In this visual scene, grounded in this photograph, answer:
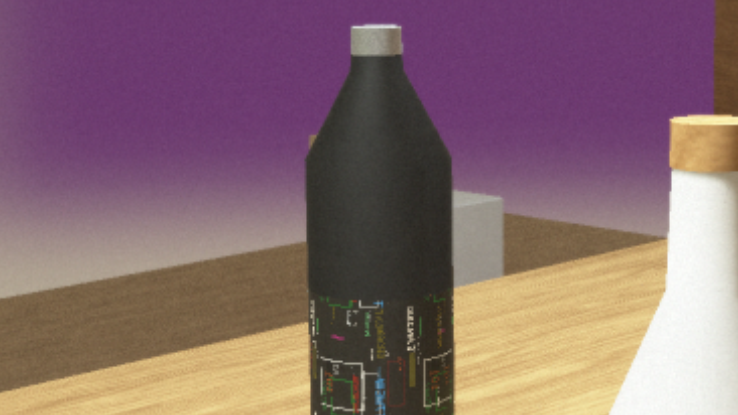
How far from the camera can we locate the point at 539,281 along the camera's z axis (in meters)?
1.779

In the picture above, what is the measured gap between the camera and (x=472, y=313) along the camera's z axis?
1.642m

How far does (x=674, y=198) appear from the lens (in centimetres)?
62.8

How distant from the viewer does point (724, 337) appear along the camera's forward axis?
61.9 cm

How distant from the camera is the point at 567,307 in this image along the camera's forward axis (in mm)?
1659

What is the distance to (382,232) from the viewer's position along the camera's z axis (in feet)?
3.270

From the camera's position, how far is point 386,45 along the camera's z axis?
3.309ft
